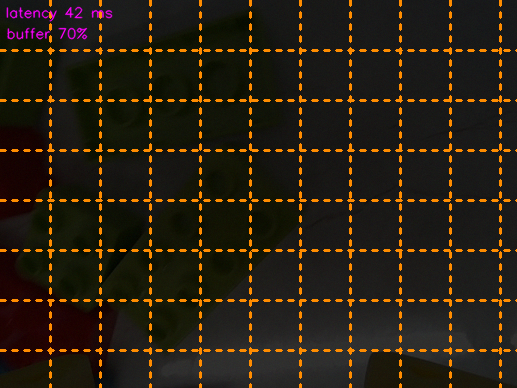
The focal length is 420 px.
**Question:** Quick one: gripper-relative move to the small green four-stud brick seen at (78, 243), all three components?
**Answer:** Approximately 47 mm left, 7 mm up and 47 mm forward.

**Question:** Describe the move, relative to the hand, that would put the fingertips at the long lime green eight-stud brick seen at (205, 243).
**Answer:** I'd say 6 mm left, 12 mm up and 40 mm forward.

